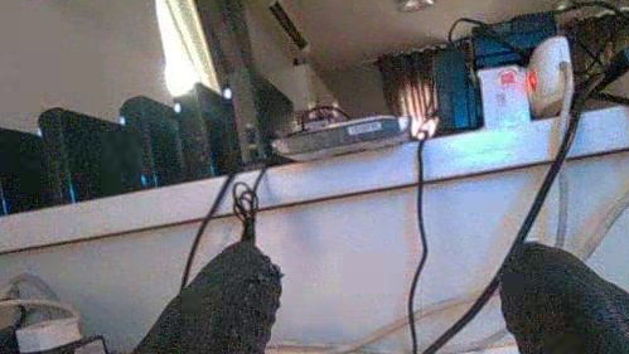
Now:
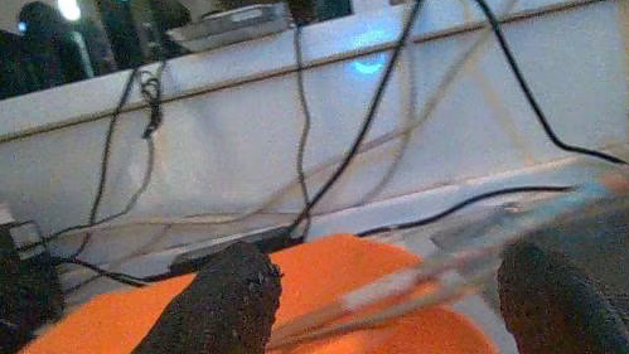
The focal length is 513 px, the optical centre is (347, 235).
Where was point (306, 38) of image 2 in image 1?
[430, 152]
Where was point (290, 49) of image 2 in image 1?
[410, 164]
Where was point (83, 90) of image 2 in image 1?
[175, 194]
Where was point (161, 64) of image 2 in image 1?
[260, 173]
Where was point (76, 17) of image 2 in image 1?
[178, 112]
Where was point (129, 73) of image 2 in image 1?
[224, 180]
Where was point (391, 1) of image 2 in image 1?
[532, 112]
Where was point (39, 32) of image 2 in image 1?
[140, 126]
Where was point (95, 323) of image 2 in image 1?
out of view
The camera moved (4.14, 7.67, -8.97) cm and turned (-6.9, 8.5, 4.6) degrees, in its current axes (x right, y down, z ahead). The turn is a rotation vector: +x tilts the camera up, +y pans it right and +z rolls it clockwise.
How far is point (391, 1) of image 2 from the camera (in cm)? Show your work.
In image 1: (532, 112)
Lens distortion: small
Corrected for the turn = (532, 112) rotated by (6.9, -8.5, -4.6) degrees = (442, 39)
Parallax in x = 442 - 391 = 51 px
Pixels from centre = 442 - 347 = 95 px
Depth = (focal length * move right - pixels from centre * move ahead) / parallax = (513 * 4.14 - 95 * (-8.97)) / 51 = (2123.82 - (-852.15)) / 51 = 2975.97 / 51 = 58.4 cm
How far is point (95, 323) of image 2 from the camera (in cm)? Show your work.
In image 1: out of view, so can't triangulate
Depth by eye ~ 27.2 cm
